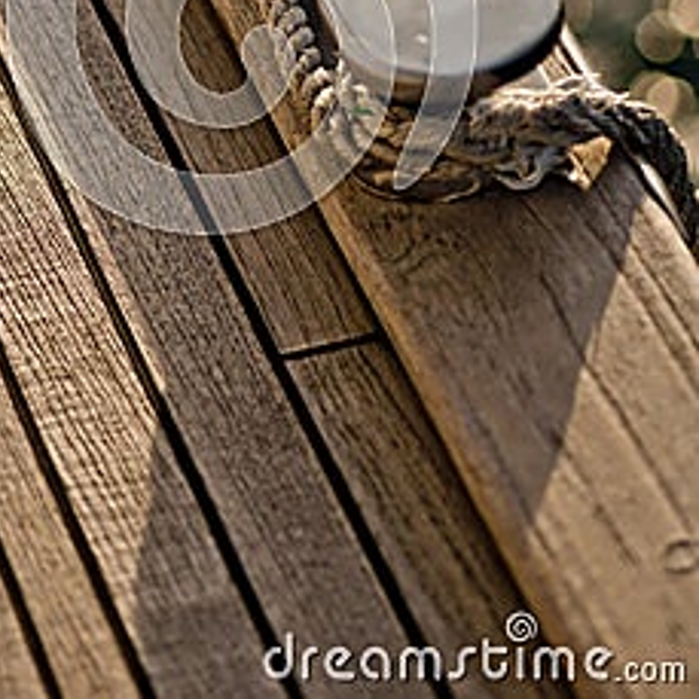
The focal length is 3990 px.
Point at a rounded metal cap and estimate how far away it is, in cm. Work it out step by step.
Location: (441, 4)
Endpoints: (322, 7), (560, 1)
Size in pixels = sqrt((560 - 322)^2 + (7 - 1)^2) = 238 px
Actual size: about 7.8 cm
Distance from the camera = focal length * actual size / size in pixels = 3990 * 7.8 / 238 = 130.8 cm
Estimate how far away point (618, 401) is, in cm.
130.0
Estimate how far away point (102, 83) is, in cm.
144.8
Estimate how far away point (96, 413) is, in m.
1.339
